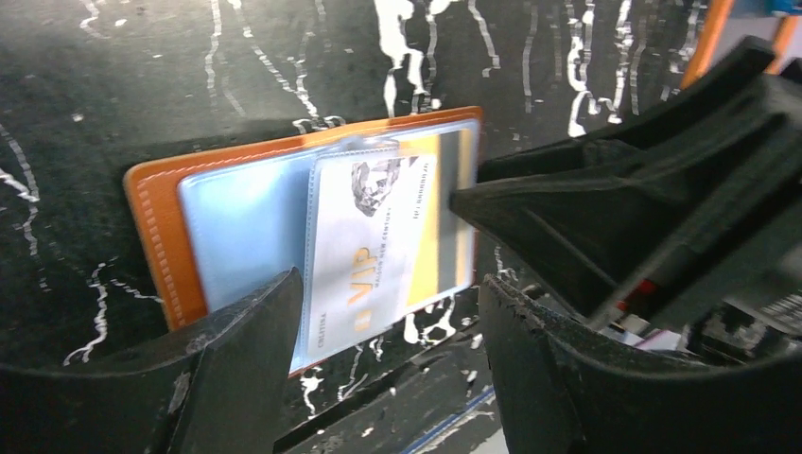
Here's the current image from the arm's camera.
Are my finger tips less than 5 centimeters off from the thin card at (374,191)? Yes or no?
Yes
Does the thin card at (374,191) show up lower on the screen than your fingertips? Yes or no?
No
